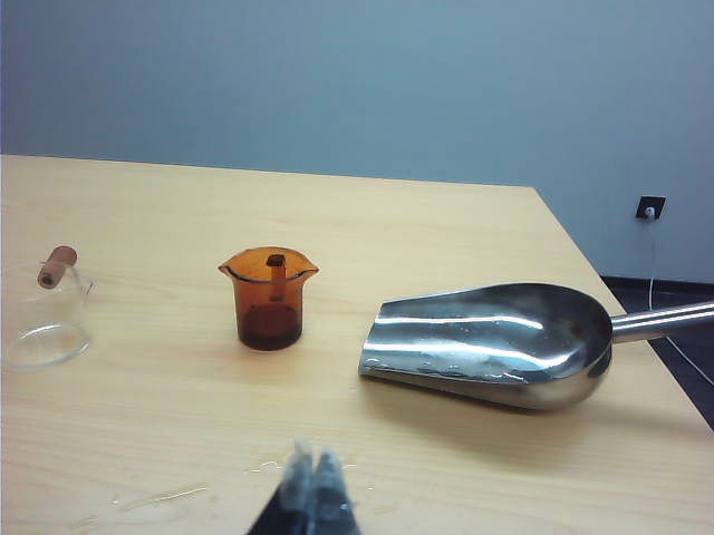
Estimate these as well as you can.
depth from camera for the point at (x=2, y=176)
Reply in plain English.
The camera sees the point at (x=2, y=176) at a depth of 27.4 in.

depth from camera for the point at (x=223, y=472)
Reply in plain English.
The camera sees the point at (x=223, y=472) at a depth of 11.3 in.

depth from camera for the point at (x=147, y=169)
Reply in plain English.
The camera sees the point at (x=147, y=169) at a depth of 29.7 in.

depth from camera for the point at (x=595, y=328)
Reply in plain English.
The camera sees the point at (x=595, y=328) at a depth of 13.6 in.

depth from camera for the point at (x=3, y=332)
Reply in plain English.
The camera sees the point at (x=3, y=332) at a depth of 15.3 in.

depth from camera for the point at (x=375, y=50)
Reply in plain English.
The camera sees the point at (x=375, y=50) at a depth of 67.4 in.

